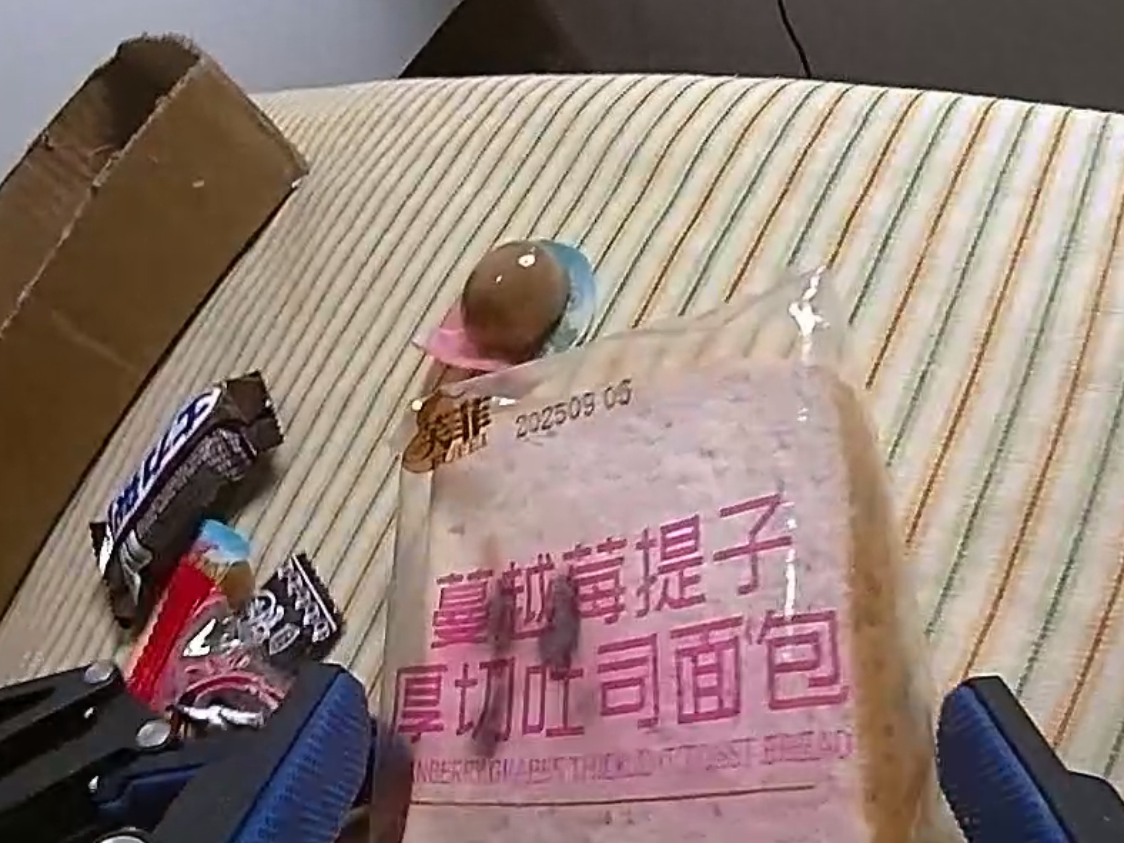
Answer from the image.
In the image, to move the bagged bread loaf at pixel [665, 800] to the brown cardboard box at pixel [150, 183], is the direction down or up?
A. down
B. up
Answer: B
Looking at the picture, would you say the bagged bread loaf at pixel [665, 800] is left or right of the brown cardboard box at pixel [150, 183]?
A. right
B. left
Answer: A
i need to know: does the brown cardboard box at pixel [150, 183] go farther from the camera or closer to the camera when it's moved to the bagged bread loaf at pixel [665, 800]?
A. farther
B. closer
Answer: B
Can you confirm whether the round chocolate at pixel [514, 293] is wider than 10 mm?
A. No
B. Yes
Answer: B
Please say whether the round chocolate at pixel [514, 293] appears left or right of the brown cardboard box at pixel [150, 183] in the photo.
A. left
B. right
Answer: B
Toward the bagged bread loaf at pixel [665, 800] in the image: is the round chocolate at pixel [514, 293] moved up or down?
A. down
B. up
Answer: A
